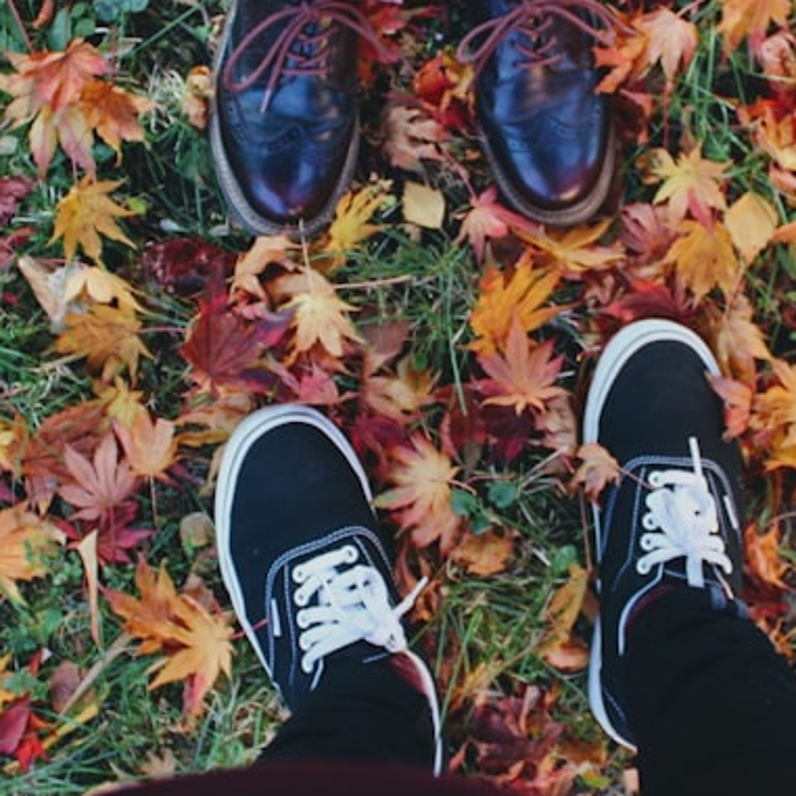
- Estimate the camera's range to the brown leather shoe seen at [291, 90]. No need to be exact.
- Around 82 cm.
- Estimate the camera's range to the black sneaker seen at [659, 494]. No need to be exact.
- Around 82 cm.
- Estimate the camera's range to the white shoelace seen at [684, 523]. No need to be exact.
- Around 81 cm.
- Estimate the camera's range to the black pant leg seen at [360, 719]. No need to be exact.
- Around 76 cm.
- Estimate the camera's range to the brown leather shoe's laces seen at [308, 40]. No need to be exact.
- Around 81 cm.
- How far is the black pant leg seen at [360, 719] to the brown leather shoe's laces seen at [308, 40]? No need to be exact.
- Around 41 cm.
